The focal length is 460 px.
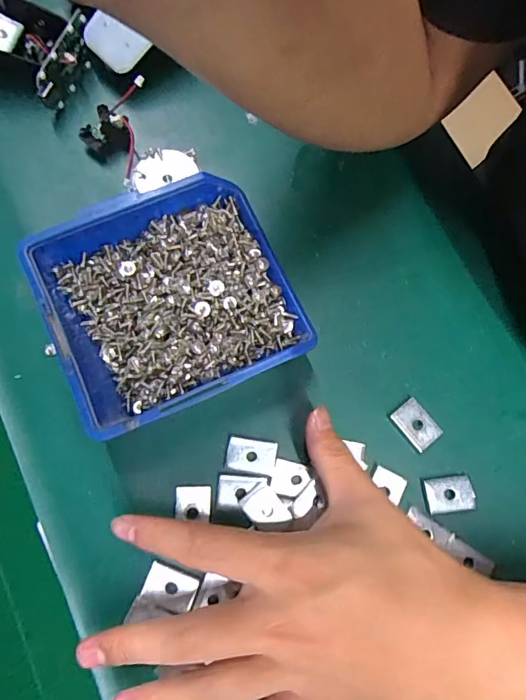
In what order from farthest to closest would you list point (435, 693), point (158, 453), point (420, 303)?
point (420, 303) → point (158, 453) → point (435, 693)

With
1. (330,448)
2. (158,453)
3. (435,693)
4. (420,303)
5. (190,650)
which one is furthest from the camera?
(420,303)

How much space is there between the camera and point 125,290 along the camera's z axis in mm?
258

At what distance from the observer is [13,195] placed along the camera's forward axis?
0.995 ft

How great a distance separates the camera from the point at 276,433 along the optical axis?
0.899 feet

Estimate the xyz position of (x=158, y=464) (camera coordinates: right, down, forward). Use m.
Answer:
(-0.061, 0.067, 0.267)

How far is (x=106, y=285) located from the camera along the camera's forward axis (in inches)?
9.97

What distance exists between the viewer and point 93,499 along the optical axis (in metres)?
0.257

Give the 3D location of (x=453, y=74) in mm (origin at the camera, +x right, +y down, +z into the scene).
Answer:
(100, -144, 239)

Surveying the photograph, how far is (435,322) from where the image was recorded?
295 mm

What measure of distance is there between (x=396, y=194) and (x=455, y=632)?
260 mm

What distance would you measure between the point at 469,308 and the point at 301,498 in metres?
0.163

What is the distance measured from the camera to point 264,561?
0.662ft

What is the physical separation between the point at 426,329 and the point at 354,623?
0.585 ft

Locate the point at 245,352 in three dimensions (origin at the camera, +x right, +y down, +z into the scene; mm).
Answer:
(-9, 1, 240)

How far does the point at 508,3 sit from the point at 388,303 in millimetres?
158

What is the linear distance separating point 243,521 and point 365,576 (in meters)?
0.083

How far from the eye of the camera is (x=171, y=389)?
0.779 feet

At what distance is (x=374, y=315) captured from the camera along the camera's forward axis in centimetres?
29.6

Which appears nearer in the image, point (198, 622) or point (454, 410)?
point (198, 622)

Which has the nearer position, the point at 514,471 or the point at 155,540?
the point at 155,540

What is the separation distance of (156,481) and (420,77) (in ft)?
0.844
